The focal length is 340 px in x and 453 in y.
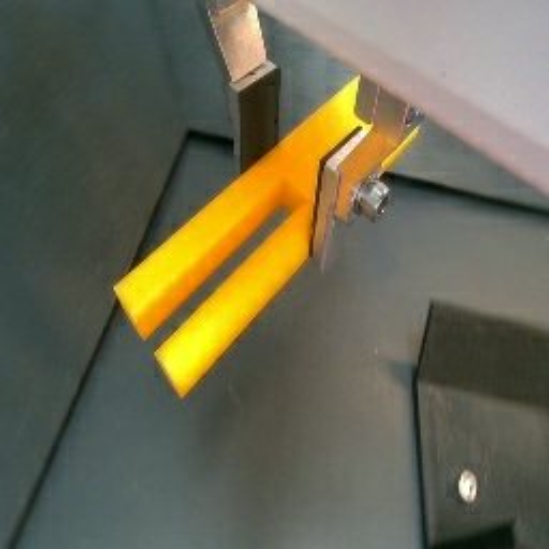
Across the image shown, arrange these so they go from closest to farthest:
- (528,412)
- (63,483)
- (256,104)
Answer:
1. (256,104)
2. (63,483)
3. (528,412)

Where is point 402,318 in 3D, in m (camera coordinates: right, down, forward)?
(0.098, 0.023, 0.244)

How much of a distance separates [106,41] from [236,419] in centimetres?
23.4

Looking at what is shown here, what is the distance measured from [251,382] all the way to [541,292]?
9.24 inches

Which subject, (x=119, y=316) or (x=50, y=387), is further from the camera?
(x=119, y=316)

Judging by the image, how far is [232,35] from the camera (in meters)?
0.131

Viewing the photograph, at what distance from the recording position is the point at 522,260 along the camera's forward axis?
27.7cm

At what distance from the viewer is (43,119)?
0.211 m

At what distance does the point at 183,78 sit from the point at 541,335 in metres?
0.314

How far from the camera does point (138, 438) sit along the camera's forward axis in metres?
0.196

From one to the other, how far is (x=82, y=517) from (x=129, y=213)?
15.0 centimetres

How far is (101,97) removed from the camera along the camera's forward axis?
9.70 inches

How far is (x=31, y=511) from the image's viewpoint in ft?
0.579

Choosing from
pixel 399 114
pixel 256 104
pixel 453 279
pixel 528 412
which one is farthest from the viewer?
pixel 453 279

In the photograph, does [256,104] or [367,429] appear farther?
[367,429]

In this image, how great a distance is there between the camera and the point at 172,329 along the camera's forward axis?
0.753 feet

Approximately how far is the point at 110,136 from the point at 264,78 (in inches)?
6.23

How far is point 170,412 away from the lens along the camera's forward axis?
20.4 centimetres

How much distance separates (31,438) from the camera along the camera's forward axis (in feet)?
0.581

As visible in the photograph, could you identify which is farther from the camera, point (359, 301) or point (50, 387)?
point (359, 301)

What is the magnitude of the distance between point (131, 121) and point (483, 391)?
0.957 feet

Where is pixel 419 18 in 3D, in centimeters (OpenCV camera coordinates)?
(2.8, -3.5, 6.1)

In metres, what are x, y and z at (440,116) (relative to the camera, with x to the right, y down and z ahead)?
(0.033, -0.023, 0.064)
